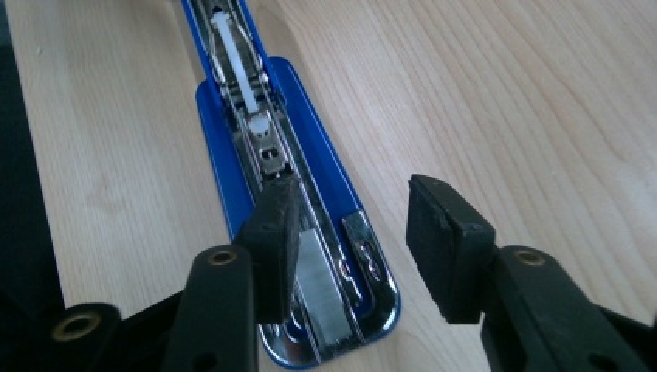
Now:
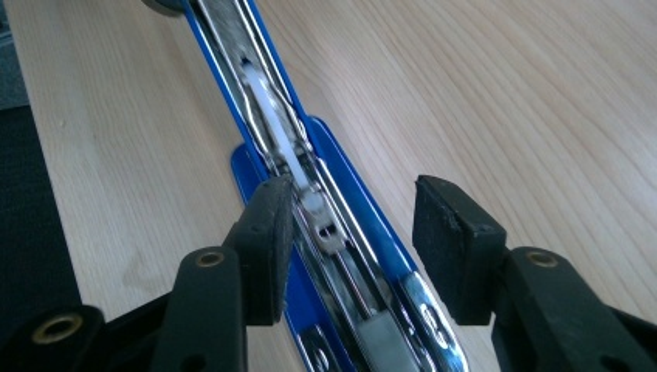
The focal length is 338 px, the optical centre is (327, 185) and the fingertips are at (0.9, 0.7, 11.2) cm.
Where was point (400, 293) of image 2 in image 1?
[341, 229]
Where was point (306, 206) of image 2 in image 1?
[252, 130]
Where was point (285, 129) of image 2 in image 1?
[245, 64]
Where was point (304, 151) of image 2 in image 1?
[259, 82]
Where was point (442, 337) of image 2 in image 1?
[376, 271]
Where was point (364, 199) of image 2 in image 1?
[324, 143]
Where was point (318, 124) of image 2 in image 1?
[288, 69]
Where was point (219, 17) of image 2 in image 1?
out of view
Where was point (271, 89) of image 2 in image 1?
[235, 27]
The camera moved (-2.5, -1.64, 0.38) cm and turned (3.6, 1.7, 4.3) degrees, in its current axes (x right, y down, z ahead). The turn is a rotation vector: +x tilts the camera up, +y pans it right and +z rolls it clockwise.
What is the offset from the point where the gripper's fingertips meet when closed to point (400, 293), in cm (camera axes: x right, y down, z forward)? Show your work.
In image 1: (341, 229)
Lens distortion: small
Without the rotation = (341, 229) rotated by (-3.6, -1.7, -4.3) degrees = (335, 250)
Disparity in x = 335 - 400 = -65 px
Pixels from centre = 335 - 327 = 8 px
Depth = (focal length * move right - pixels from centre * move ahead) / disparity = (338 * (-2.5) - 8 * 0.38) / (-65) = (-845 - 3.04) / (-65) = -848.04 / (-65) = 13.0 cm
Right of the camera = (x - centre x) * depth / focal length = (400 - 327) * 13.0 / 338 = 2.8 cm
Down from the camera = (y - centre y) * depth / focal length = (293 - 185) * 13.0 / 338 = 4.2 cm
Offset = (right, down, depth) - fingertips = (2.8, 4.2, 13.0) - (0.9, 0.7, 11.2) = (1.9, 3.5, 1.8) cm
If I closed now, would that point be between the fingertips? no
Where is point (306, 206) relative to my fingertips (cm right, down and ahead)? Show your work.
In image 1: (252, 130)
Lens distortion: small
Without the rotation = (252, 130) rotated by (-3.6, -1.7, -4.3) degrees = (239, 157)
Disparity in x = 239 - 306 = -67 px
Pixels from centre = 239 - 327 = -88 px
Depth = (focal length * move right - pixels from centre * move ahead) / disparity = (338 * (-2.5) - (-88) * 0.38) / (-67) = (-845 - (-33.44)) / (-67) = -811.56 / (-67) = 12.1 cm
Right of the camera = (x - centre x) * depth / focal length = (306 - 327) * 12.1 / 338 = -0.8 cm
Down from the camera = (y - centre y) * depth / focal length = (206 - 185) * 12.1 / 338 = 0.8 cm
Offset = (right, down, depth) - fingertips = (-0.8, 0.8, 12.1) - (0.9, 0.7, 11.2) = (-1.7, 0.1, 0.9) cm
If I closed now, would that point be between the fingertips? maybe
